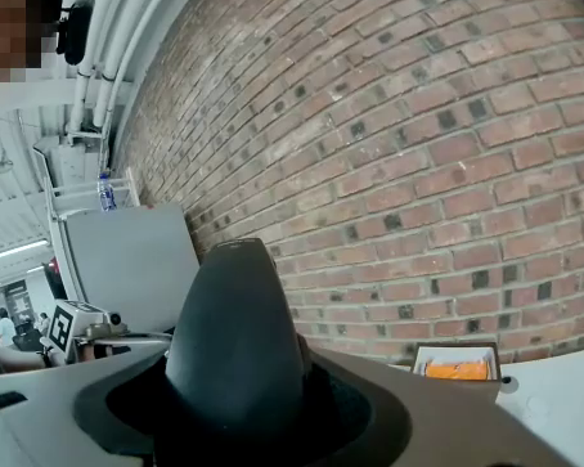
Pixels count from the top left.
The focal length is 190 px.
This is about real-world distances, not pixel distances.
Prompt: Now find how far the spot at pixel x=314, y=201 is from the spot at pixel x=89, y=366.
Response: 56.5 centimeters

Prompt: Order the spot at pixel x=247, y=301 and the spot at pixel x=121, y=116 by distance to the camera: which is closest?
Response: the spot at pixel x=247, y=301

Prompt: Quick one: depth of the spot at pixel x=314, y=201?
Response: 56.6 centimeters

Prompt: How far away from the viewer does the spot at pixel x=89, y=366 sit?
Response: 4.3 centimeters

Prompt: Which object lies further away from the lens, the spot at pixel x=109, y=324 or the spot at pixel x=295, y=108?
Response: the spot at pixel x=295, y=108

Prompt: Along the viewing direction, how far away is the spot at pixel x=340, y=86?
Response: 46.0 centimeters

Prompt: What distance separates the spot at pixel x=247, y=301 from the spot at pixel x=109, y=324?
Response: 26.0 centimeters

